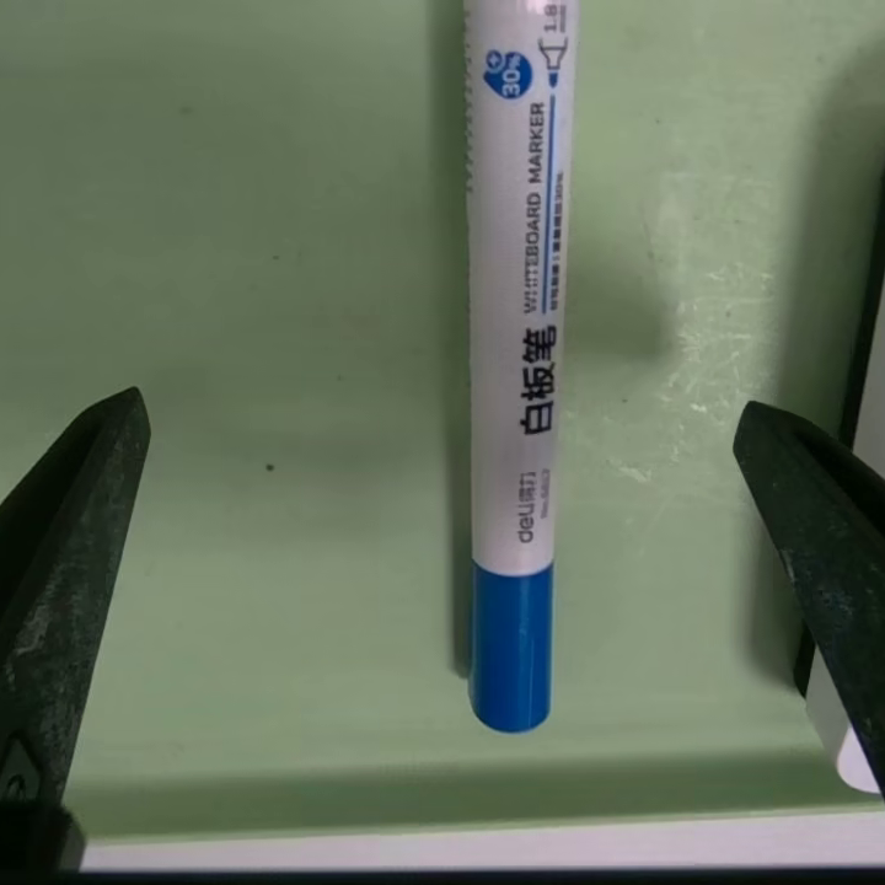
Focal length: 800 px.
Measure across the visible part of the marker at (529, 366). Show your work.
True span ≈ 1.5 cm
Edge pixels: (471, 366), (564, 366)
Span in the image = 564 − 471 = 93 px
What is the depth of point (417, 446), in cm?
15.1
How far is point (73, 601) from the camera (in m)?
0.09
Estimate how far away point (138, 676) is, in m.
0.17
